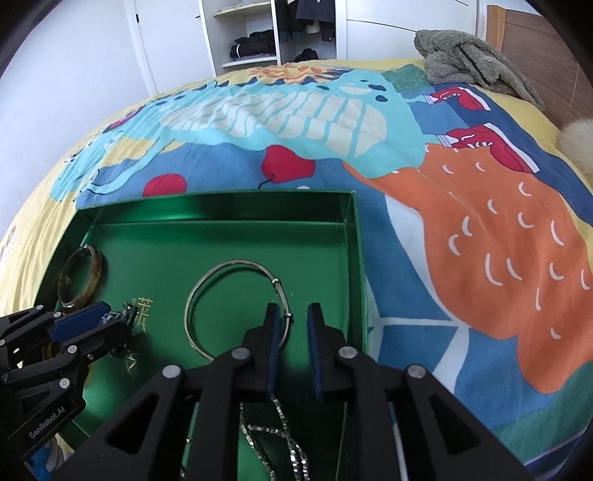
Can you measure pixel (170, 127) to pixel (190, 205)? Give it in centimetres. 28 cm
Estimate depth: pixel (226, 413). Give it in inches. 2 in
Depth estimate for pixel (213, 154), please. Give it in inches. 9 in
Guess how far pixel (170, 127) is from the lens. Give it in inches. 13 in
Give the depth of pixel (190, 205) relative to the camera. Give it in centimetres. 16 cm
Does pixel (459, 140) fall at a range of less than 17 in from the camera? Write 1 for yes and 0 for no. 1
